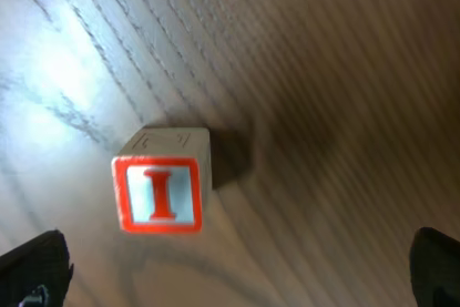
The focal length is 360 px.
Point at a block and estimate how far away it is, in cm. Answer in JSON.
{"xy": [162, 172], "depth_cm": 12.0}
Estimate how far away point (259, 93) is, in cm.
14.1
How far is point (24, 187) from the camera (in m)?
0.159
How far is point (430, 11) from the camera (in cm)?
12.8
